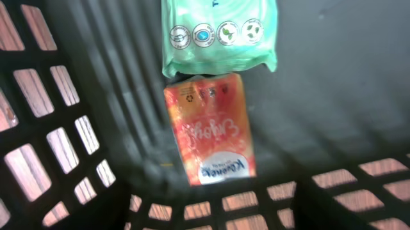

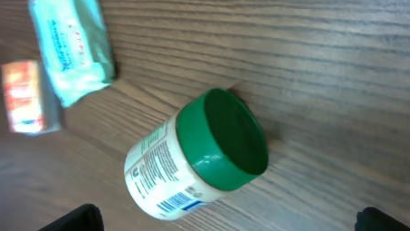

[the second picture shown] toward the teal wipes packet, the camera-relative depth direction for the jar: farther
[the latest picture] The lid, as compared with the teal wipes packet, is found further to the right in the image.
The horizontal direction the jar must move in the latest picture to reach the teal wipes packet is left.
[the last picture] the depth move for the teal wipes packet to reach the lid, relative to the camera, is closer
